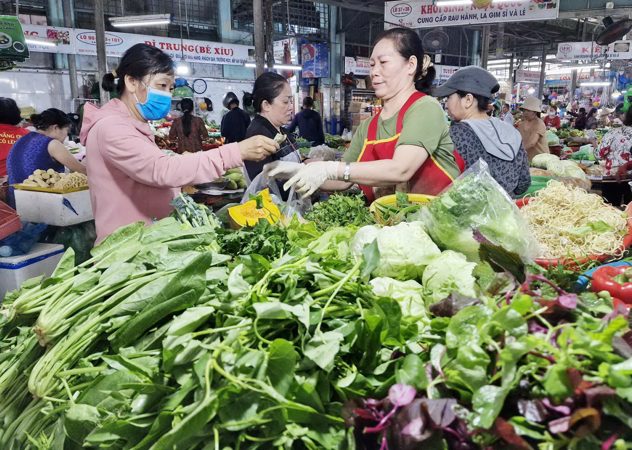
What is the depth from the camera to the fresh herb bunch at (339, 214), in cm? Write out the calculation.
Edges: (304, 216), (368, 209)
True size across the line of sight ≈ 31.2 cm
Size in the image = √((368 − 304)² + (216 − 209)²) = 64 px
Focal length ≈ 450 px
Depth = focal length × true size ÷ size in the image = 450 × 31.2 ÷ 64 = 219.4 cm
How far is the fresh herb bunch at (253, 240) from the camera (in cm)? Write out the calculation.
Edges: (220, 251), (288, 237)
True size across the line of sight ≈ 24.1 cm
Size in the image = √((288 − 220)² + (251 − 237)²) = 69 px
Depth = focal length × true size ÷ size in the image = 450 × 24.1 ÷ 69 = 157.2 cm
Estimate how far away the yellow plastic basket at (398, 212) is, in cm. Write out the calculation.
Edges: (372, 213), (434, 196)
True size across the line of sight ≈ 28.8 cm
Size in the image = √((434 − 372)² + (213 − 196)²) = 64 px
Depth = focal length × true size ÷ size in the image = 450 × 28.8 ÷ 64 = 202.5 cm
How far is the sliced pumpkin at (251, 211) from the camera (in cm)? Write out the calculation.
Edges: (230, 227), (275, 203)
True size across the line of sight ≈ 25.2 cm
Size in the image = √((275 − 230)² + (227 − 203)²) = 51 px
Depth = focal length × true size ÷ size in the image = 450 × 25.2 ÷ 51 = 222.4 cm
